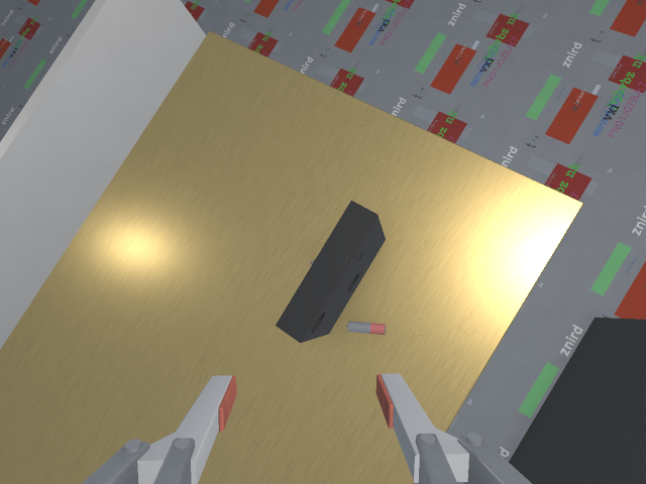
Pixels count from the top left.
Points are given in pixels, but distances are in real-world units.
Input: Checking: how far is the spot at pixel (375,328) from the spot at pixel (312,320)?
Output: approximately 13.8 cm
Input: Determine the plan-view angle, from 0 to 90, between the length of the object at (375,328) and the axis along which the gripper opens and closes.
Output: approximately 5 deg
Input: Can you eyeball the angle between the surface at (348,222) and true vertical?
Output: approximately 90 deg
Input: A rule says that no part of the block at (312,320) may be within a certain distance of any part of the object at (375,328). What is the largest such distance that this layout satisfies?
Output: approximately 1.5 cm
